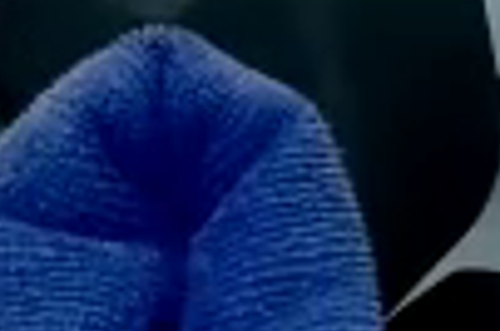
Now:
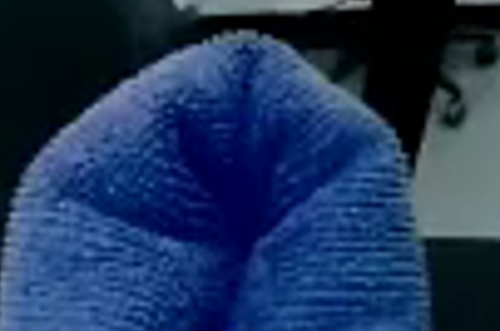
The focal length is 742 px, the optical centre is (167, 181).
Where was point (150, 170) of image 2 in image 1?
moved
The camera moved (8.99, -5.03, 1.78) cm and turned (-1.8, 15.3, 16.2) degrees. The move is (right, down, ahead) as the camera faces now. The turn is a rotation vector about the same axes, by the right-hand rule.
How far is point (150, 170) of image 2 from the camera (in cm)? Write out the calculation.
In image 1: it moved, so can't triangulate
Estimated depth ≈ 9.5 cm
